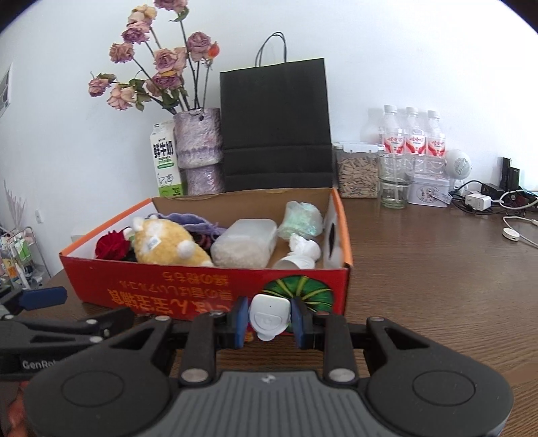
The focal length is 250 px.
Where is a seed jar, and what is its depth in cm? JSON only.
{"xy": [356, 171], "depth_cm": 52.6}
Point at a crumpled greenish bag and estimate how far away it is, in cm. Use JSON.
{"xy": [301, 219], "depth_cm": 32.7}
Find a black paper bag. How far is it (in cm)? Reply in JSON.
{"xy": [274, 128], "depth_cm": 52.5}
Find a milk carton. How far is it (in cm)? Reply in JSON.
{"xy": [166, 161], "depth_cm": 62.9}
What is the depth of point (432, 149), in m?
0.503
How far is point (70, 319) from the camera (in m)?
0.230
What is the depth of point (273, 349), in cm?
19.6
